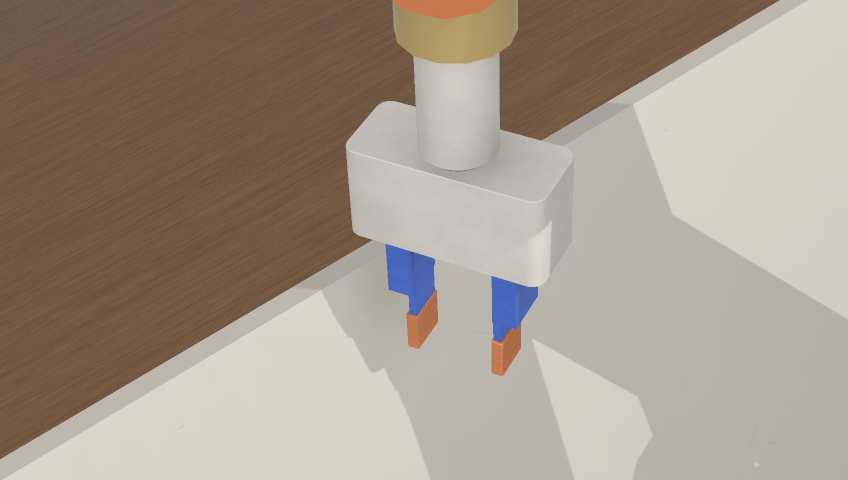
Query: The spot at 614,418 nearer to the lens than the spot at 513,329? Return JSON.
Result: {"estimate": false}
Query: quick check: the spot at 491,54 or the spot at 408,339 closer to cam? Return JSON.
Result: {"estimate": "spot at 491,54"}
Query: Say the depth of the spot at 627,199. Measure in m. Return JSON.
Result: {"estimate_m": 1.118}
Query: I want to know how far the spot at 254,156 is from the camera. Measure in m. Return JSON.
Result: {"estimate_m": 3.328}
Query: The spot at 418,329 is less than 0.7 m from camera, true? Return JSON.
Result: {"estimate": false}
